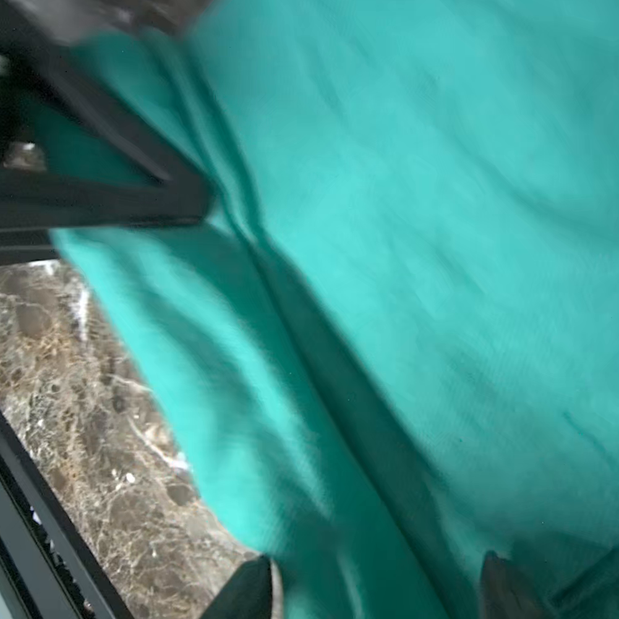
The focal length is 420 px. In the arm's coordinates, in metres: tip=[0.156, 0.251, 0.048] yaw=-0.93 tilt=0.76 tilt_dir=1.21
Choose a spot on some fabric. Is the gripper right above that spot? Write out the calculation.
Fabric: at (559, 310)
Where the gripper would land: (418, 537)
Offset right in the picture: about 0.041 m
Offset up in the picture: about 0.058 m
Picture right, in the arm's axes = (cos(yaw), sin(yaw)) = (cos(-0.93), sin(-0.93)) = (0.598, -0.802)
Picture up, in the arm's axes = (-sin(yaw), cos(yaw)) = (0.802, 0.598)
Move = offset right * picture right + offset up * picture up = 0.041 * (0.598, -0.802) + 0.058 * (0.802, 0.598) = (0.071, 0.002) m
Goal = tip + move = (0.156, 0.251) + (0.071, 0.002) = (0.227, 0.253) m
Distance to move = sqrt(0.071^2 + 0.002^2) = 0.071 m
Lined up (within 0.02 m)? 0.071 >= 0.02, so no
